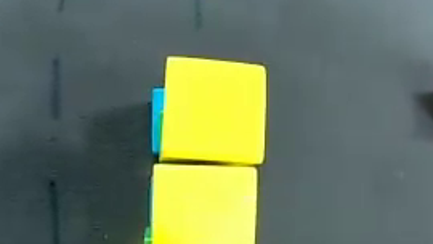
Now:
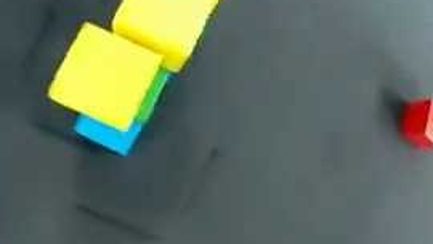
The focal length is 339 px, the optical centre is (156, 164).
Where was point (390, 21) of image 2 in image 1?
[393, 11]
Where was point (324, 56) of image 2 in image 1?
[351, 93]
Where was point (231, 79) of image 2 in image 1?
[272, 171]
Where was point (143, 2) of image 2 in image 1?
[179, 221]
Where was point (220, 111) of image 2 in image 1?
[273, 211]
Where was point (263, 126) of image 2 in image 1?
[320, 203]
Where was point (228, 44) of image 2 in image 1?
hidden
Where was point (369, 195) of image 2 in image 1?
out of view
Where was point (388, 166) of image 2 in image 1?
out of view
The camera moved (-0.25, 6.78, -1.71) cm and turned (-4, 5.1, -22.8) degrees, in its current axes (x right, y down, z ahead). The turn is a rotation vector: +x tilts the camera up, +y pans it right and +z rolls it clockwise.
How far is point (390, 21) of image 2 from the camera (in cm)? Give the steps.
Same point in image 1: (393, 11)
Lens distortion: too large to triangulate
Estimated depth: about 21.8 cm
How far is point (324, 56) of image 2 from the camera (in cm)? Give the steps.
Same point in image 1: (351, 93)
Lens distortion: too large to triangulate
Estimated depth: about 21.3 cm
